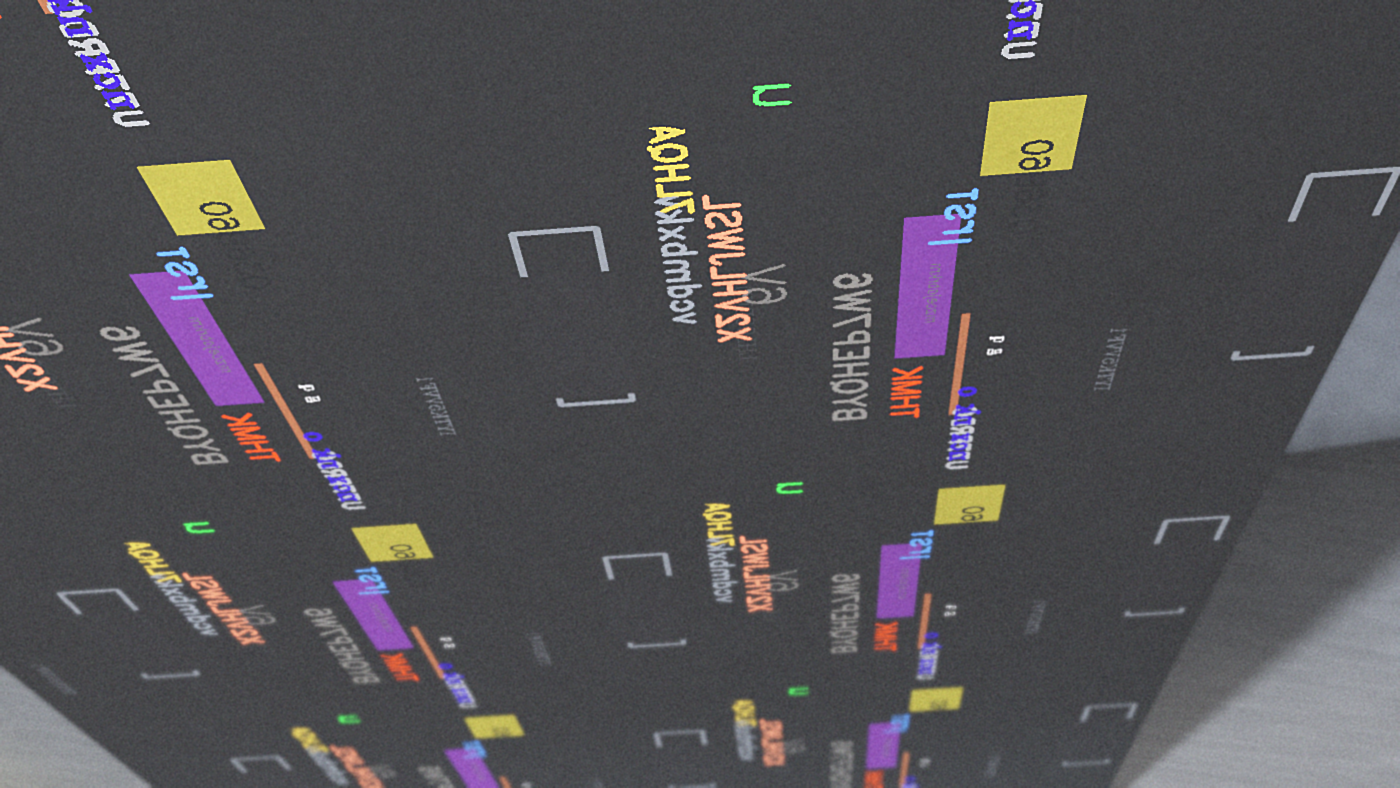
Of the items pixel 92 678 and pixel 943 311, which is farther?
pixel 92 678

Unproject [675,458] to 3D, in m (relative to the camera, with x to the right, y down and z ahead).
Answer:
(-0.003, 0.008, 0.199)

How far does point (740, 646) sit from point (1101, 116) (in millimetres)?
130

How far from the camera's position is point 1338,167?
0.154m

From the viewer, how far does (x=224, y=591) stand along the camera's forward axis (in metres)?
0.228

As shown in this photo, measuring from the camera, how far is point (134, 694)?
0.262 metres

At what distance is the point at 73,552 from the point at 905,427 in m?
0.110

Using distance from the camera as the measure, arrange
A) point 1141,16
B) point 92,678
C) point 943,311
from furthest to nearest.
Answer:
1. point 92,678
2. point 943,311
3. point 1141,16

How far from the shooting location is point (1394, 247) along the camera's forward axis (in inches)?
12.33

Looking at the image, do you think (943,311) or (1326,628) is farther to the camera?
(1326,628)

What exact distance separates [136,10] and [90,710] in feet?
0.557

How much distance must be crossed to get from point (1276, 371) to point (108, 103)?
0.128 meters

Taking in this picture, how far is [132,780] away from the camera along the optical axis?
36.6 cm

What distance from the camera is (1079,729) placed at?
297mm

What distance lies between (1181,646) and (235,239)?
0.171m

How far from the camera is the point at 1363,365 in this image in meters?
0.353

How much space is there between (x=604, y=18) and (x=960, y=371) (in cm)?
6.9

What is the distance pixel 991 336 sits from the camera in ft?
0.582

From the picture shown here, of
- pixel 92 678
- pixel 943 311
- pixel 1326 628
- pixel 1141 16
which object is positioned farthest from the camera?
pixel 1326 628

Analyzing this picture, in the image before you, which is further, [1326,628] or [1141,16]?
[1326,628]

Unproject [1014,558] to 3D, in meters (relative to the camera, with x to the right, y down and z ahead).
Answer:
(0.044, 0.023, 0.229)

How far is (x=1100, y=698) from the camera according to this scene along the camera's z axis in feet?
0.928

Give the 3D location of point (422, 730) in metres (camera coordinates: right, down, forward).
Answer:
(-0.048, 0.058, 0.283)
